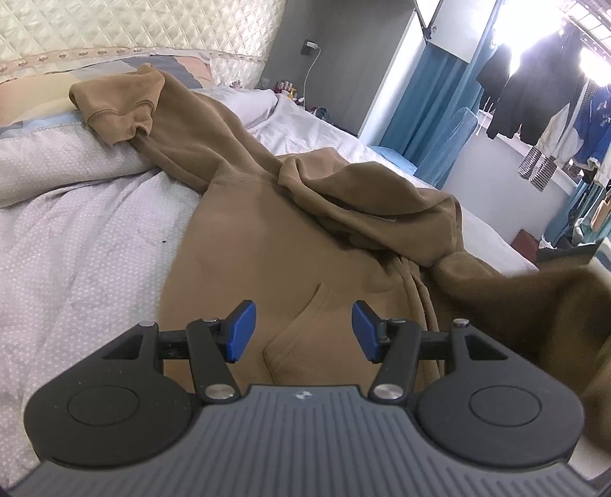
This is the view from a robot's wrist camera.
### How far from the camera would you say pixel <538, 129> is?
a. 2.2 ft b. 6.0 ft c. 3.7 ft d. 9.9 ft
c

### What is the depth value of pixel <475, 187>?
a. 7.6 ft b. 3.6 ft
a

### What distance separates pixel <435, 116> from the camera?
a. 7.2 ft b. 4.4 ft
a

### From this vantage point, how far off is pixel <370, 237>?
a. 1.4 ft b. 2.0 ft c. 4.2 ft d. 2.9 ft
a

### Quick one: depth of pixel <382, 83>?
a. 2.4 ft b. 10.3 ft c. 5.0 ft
c

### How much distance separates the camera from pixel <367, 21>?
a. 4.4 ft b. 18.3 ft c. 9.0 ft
a

